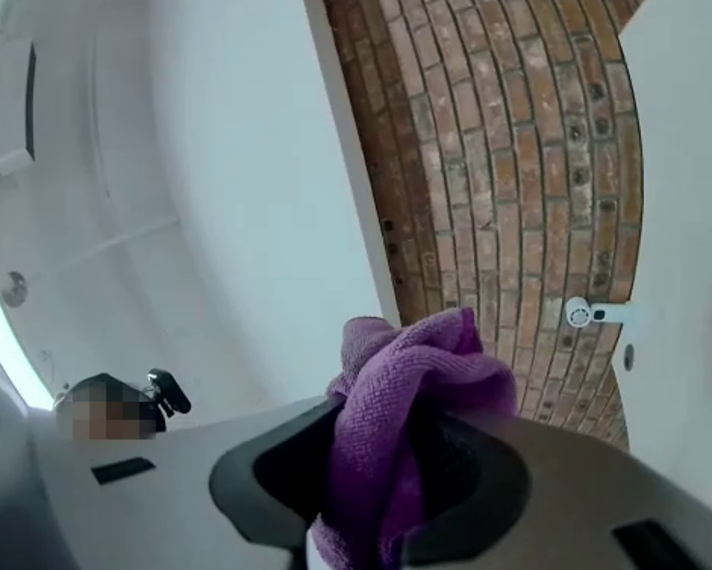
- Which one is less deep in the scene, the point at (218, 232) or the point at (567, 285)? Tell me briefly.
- Should be the point at (567, 285).
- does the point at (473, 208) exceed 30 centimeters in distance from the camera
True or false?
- true
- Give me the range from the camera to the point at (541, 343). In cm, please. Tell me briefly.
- 54.8 centimeters.
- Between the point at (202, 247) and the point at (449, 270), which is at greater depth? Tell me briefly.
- That's the point at (202, 247).
